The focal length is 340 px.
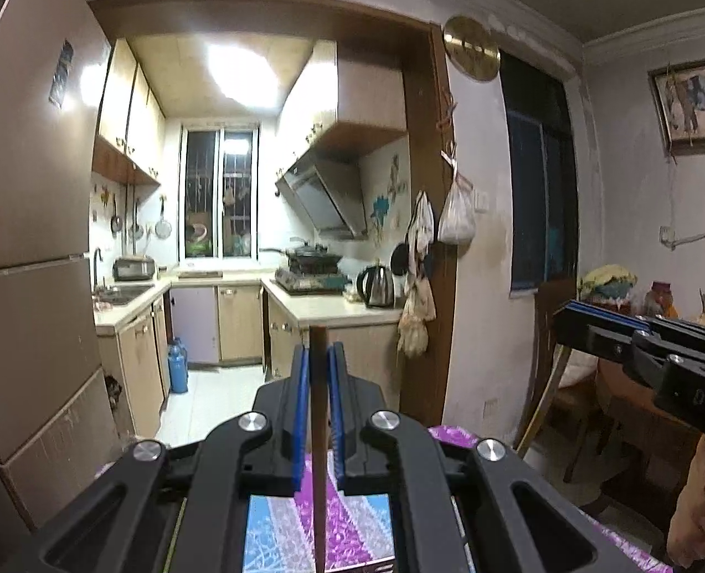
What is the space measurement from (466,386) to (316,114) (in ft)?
5.113

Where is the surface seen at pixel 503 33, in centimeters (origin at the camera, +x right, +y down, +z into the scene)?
(87.7, -135.9, 134.3)

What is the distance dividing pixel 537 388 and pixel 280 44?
8.137 feet

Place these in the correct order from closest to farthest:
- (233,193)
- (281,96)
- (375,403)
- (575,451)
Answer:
(375,403) → (575,451) → (281,96) → (233,193)

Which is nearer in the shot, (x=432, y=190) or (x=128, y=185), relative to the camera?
(x=432, y=190)

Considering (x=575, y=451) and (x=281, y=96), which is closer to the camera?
(x=575, y=451)

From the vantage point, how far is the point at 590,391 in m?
1.377

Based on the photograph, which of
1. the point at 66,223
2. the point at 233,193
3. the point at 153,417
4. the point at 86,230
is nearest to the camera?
the point at 66,223

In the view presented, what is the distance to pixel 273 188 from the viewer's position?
314.7 centimetres

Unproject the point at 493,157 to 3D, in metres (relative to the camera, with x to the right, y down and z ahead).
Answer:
(0.647, -0.572, 1.365)

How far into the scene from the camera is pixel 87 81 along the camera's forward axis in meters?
0.584

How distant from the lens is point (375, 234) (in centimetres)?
199.0

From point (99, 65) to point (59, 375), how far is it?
879mm

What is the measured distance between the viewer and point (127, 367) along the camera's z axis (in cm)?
124.9

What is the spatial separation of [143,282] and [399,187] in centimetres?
210.9

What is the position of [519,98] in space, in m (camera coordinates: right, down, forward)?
(0.963, -1.025, 1.526)

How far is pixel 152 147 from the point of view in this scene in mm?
2187

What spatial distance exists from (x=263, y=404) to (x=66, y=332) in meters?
0.874

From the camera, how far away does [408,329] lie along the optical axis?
1426 mm

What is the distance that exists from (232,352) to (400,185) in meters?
1.996

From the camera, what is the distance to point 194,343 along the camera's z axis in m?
2.625

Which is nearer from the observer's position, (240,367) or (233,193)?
(240,367)

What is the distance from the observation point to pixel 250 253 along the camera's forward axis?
3.266 m
